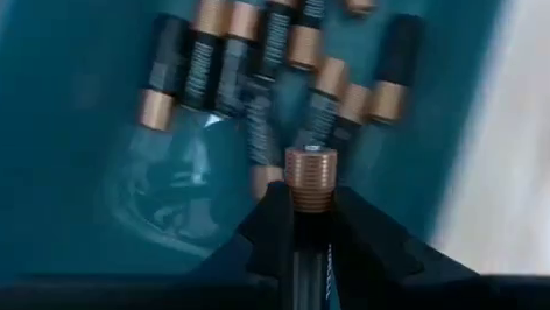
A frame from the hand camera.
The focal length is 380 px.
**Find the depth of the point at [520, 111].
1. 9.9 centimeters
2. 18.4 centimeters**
2. 18.4 centimeters

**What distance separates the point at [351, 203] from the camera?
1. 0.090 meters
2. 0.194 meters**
1. 0.090 meters

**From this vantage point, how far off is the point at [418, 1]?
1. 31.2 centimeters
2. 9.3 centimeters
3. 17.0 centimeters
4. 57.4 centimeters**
3. 17.0 centimeters

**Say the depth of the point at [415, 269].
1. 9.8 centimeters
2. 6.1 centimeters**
2. 6.1 centimeters

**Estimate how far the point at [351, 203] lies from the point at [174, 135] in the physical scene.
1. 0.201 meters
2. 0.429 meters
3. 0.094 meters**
3. 0.094 meters

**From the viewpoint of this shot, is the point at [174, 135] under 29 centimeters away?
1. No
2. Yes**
2. Yes

